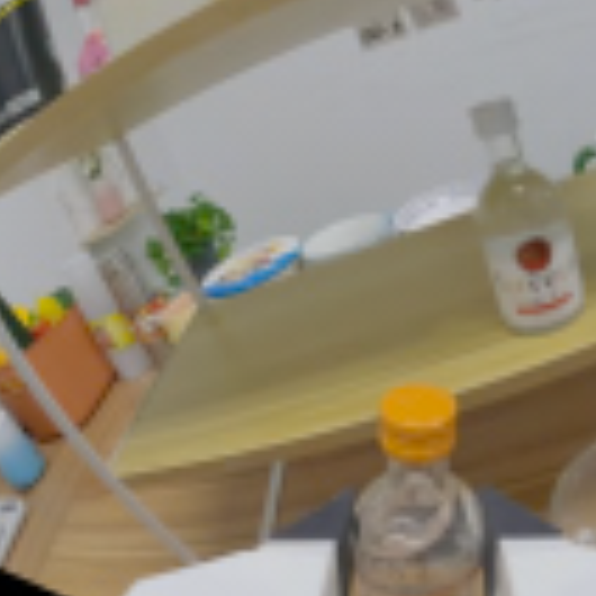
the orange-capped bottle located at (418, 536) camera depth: 9.8 centimetres
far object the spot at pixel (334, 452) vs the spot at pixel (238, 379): The spot at pixel (334, 452)
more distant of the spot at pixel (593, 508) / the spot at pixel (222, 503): The spot at pixel (222, 503)
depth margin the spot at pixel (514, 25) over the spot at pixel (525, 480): 126.8 centimetres
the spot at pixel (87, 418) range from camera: 72.1 centimetres
